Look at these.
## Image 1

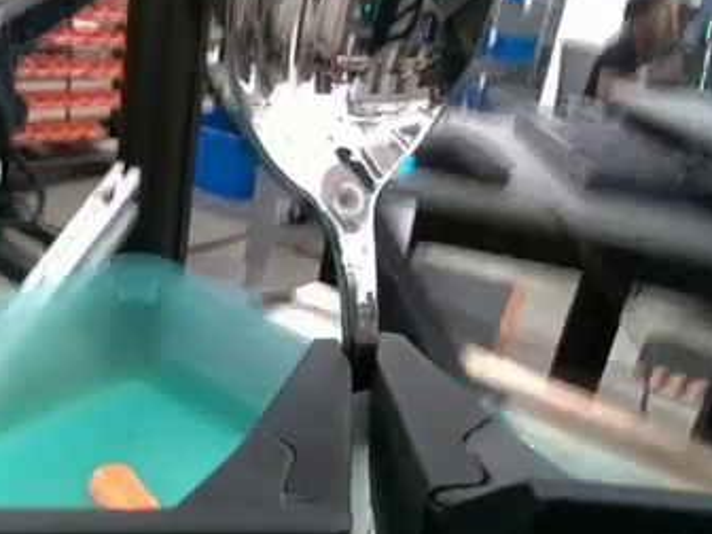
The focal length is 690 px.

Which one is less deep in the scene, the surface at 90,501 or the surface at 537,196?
the surface at 90,501
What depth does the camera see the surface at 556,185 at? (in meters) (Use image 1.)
around 0.688 metres
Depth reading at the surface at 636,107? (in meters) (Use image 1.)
around 0.948 metres
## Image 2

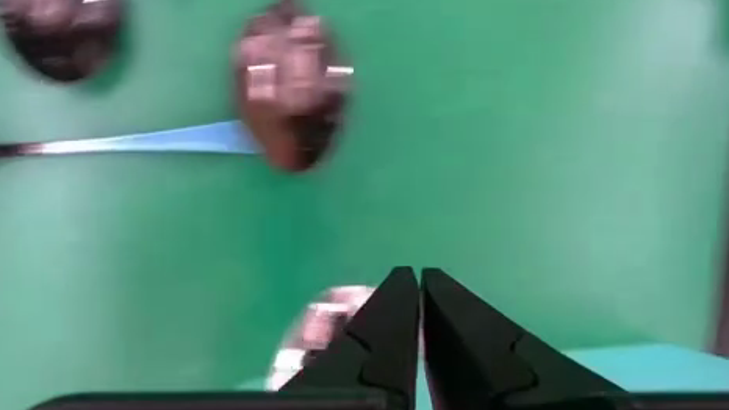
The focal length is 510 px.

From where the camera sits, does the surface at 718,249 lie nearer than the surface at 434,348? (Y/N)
N
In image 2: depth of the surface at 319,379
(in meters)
around 0.061 metres
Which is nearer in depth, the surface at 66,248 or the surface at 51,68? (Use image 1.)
the surface at 66,248
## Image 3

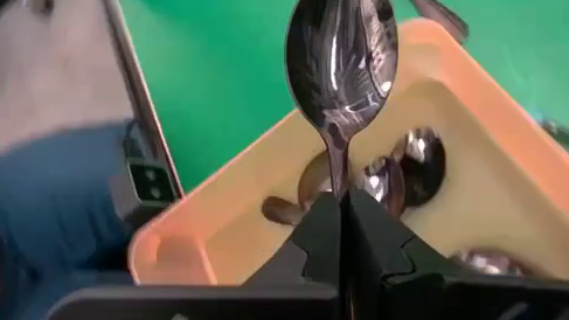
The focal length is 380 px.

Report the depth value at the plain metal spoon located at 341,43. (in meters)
around 0.100 metres
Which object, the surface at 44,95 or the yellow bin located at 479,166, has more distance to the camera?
the surface at 44,95
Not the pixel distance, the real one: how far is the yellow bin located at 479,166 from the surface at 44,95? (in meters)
around 2.039 metres
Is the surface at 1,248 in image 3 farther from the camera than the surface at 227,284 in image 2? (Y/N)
Y
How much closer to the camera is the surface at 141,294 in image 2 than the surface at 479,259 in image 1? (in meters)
0.441 metres
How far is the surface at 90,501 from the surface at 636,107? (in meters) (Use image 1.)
around 0.885 metres
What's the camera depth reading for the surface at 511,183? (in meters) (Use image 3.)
around 0.233 metres
